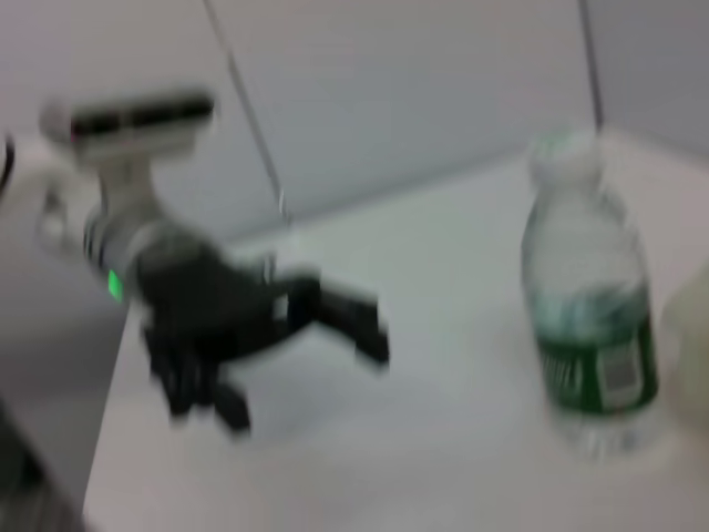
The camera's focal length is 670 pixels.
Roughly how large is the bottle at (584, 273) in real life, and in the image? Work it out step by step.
True size ≈ 16.6 cm
Edge pixels: (561, 135), (614, 454)
Size in the image = √((614 - 561)² + (454 - 135)²) = 323 px
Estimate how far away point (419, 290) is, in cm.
58.8
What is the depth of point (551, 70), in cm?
79.1
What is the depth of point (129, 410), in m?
0.53
